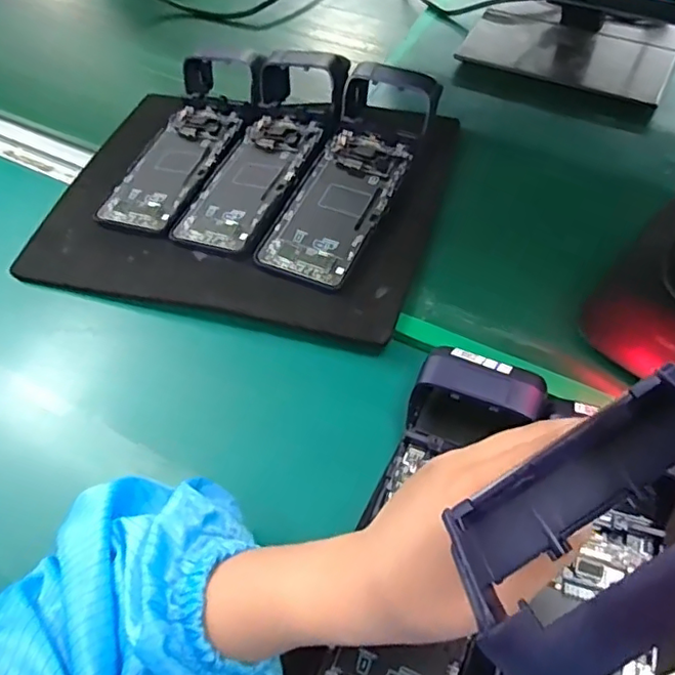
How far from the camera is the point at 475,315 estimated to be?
44.2cm

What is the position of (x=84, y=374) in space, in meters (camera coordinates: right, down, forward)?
(-0.545, 0.074, 1.357)

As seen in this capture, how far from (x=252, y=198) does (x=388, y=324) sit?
0.17 m

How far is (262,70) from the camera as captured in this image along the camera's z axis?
54.9 centimetres

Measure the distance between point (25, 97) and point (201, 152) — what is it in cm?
122.7

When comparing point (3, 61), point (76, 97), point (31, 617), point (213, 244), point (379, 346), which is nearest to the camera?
point (31, 617)

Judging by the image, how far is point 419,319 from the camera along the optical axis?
0.44m

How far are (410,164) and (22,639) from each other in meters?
0.41

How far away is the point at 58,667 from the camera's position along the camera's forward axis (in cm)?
27.3

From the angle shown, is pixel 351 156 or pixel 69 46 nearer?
pixel 351 156

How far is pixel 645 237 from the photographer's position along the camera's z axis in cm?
40.4

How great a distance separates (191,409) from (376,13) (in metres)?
1.01

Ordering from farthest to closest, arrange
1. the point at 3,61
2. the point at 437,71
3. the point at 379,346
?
the point at 3,61
the point at 437,71
the point at 379,346

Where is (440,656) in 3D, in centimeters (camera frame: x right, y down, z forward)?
(5.8, 17.3, 33.1)

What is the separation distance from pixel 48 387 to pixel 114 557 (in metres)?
1.12

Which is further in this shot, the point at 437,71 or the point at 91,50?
the point at 91,50

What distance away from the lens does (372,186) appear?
48.6 cm

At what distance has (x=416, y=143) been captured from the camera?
49.6cm

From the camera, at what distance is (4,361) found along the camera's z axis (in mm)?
1273

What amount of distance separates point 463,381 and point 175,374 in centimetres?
116.5

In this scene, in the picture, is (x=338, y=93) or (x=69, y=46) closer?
(x=338, y=93)

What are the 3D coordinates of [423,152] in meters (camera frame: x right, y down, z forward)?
(0.077, -0.165, 0.504)

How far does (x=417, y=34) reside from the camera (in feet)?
2.05
